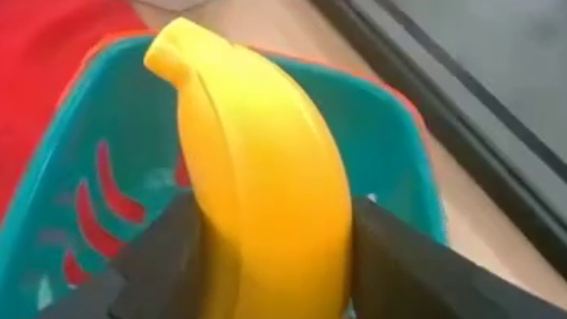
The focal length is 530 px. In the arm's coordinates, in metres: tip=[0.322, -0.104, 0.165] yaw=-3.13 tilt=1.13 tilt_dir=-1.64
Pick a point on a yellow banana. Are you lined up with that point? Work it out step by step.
Yellow banana: at (254, 183)
Where the gripper would land if lowered vertically: (271, 235)
Gap right in the image ≈ -0.007 m
Gap up in the image ≈ -0.002 m
Image right, in the arm's axes = (cos(yaw), sin(yaw)) = (cos(-3.13), sin(-3.13)) = (-1.000, -0.012)
Image up, in the arm's axes = (-sin(yaw), cos(yaw)) = (0.012, -1.000)
Move = gap right · image right + gap up · image up = -0.007 · (-1.000, -0.012) + (-0.002) · (0.012, -1.000) = (0.007, 0.002) m
New position = tip + move = (0.322, -0.104) + (0.007, 0.002) = (0.329, -0.102) m
Length of the move = √(0.007² + 0.002²) = 0.007 m
Lined up (within 0.02 m)? 0.007 < 0.02, so yes
